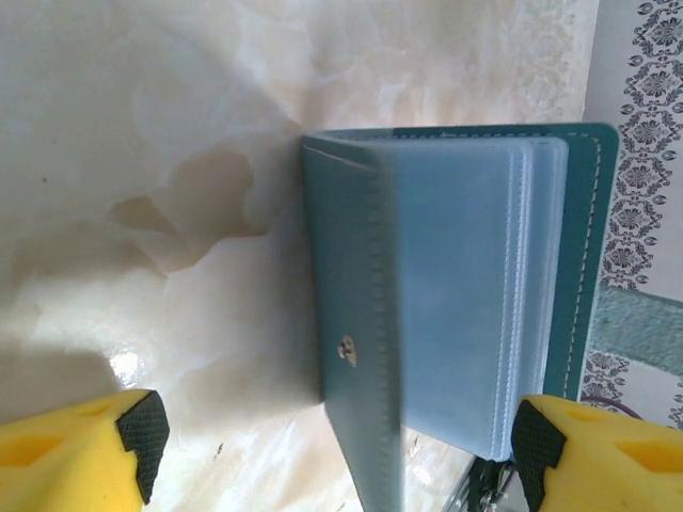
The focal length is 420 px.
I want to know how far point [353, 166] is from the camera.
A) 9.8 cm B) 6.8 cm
A) 9.8 cm
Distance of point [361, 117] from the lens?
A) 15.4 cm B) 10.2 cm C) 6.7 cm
A) 15.4 cm
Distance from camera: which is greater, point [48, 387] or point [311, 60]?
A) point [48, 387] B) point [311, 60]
B) point [311, 60]
